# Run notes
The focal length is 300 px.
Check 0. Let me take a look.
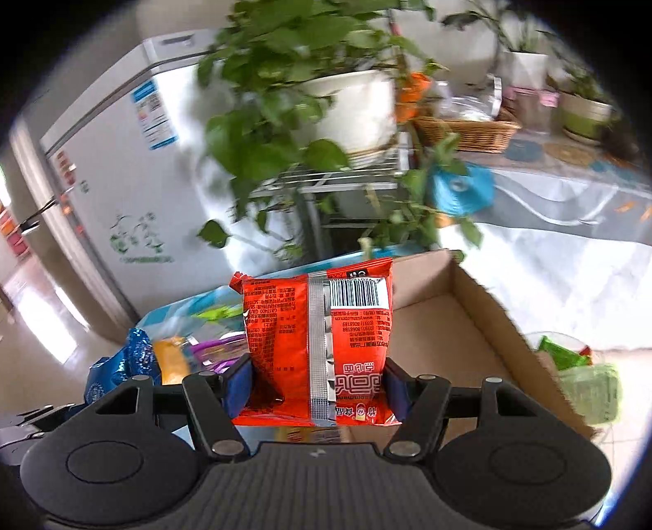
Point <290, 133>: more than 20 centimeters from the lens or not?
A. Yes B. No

A

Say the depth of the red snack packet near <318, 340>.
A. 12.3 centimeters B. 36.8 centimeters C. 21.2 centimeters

A

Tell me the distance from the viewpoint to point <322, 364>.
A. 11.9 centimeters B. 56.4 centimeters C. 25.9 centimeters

A

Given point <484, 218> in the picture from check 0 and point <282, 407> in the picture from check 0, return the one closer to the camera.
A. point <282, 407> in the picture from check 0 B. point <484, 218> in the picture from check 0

A

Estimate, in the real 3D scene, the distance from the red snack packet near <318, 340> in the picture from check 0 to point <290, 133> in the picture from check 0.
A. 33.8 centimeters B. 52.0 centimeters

A

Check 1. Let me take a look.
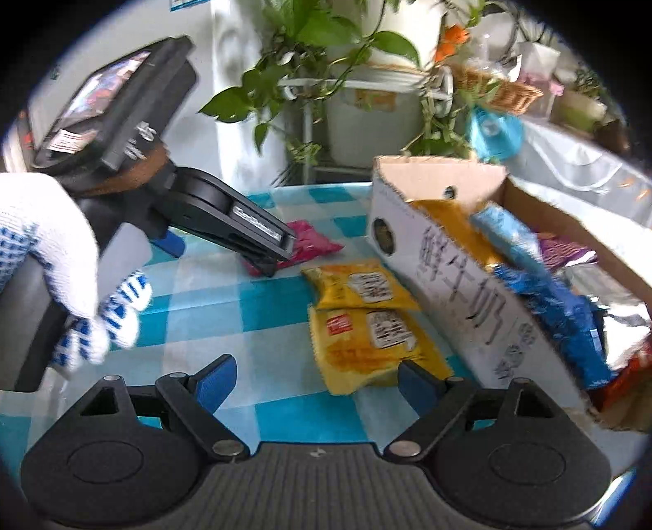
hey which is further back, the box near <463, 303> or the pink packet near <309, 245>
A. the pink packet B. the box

A

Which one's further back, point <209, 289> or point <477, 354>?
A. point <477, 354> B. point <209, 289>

B

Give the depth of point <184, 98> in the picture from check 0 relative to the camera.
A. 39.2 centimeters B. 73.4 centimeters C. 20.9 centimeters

A

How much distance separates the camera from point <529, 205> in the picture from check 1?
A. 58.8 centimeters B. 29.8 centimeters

B

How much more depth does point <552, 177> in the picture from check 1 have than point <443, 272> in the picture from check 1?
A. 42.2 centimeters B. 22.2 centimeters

B

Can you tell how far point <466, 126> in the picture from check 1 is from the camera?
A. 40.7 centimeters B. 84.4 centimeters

A

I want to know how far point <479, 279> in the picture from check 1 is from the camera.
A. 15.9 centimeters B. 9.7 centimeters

A

